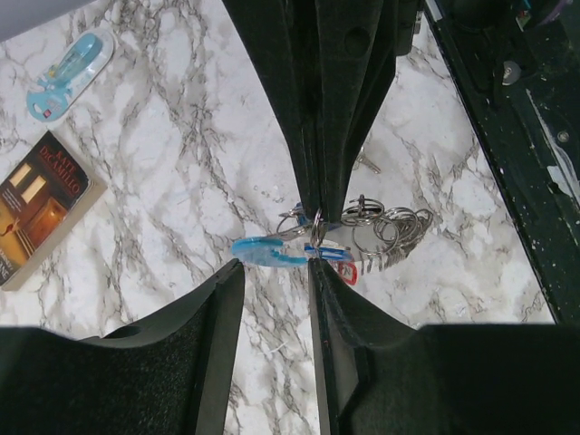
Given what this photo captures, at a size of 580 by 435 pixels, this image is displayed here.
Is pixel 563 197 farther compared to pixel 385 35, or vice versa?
pixel 563 197

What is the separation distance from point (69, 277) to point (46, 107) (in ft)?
0.86

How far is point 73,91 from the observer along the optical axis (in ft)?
1.73

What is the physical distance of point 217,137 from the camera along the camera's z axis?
477 millimetres

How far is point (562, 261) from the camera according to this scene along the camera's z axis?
385mm

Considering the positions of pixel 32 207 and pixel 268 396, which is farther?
pixel 32 207

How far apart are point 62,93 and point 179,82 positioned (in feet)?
0.62

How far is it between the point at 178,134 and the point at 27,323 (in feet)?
1.10

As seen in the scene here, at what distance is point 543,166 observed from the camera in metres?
0.40

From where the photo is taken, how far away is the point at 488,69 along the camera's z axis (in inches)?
16.51

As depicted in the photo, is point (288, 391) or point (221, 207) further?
point (221, 207)

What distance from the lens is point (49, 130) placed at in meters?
0.53

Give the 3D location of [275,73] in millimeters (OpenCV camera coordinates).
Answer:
(-6, -50, 119)

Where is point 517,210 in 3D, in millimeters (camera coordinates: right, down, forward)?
(256, -13, 401)

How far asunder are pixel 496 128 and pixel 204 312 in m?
0.44

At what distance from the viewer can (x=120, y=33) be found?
527mm

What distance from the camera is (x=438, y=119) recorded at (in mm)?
429
